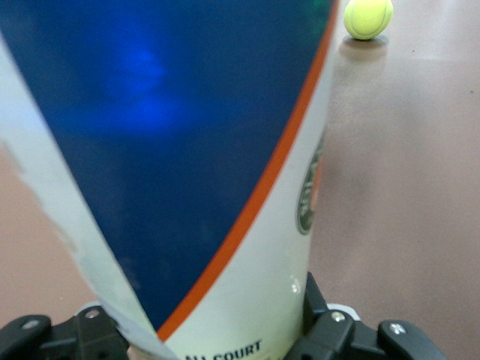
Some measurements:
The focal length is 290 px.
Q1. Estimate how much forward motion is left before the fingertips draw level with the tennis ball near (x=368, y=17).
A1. about 28.0 centimetres

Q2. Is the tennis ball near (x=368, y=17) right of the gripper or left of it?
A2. right

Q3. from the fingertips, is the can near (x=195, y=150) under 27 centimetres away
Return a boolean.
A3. true

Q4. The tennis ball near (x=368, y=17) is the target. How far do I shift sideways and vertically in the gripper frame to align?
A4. 19.3 centimetres right; 27.9 centimetres up

